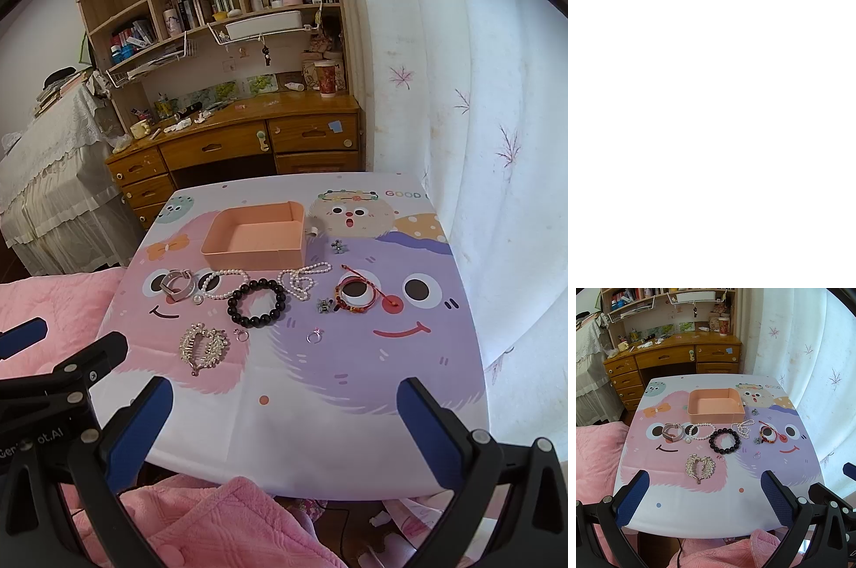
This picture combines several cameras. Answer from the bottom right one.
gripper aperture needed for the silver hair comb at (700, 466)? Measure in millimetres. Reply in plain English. To fit around the silver hair comb at (700, 466), the fingers should spread 79 millimetres.
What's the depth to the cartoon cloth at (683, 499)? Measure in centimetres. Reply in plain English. The z-distance from the camera to the cartoon cloth at (683, 499) is 30.0 centimetres.
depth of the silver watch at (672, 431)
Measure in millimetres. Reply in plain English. In this image, the depth of the silver watch at (672, 431) is roughly 418 millimetres.
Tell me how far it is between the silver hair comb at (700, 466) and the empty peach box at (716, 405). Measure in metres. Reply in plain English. The distance from the silver hair comb at (700, 466) to the empty peach box at (716, 405) is 0.235 metres.
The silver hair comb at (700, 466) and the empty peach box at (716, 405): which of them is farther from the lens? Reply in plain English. Of the silver hair comb at (700, 466) and the empty peach box at (716, 405), the one sitting further away is the empty peach box.
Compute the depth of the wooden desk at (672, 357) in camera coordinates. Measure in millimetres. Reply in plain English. The distance between the lens and the wooden desk at (672, 357) is 876 millimetres.
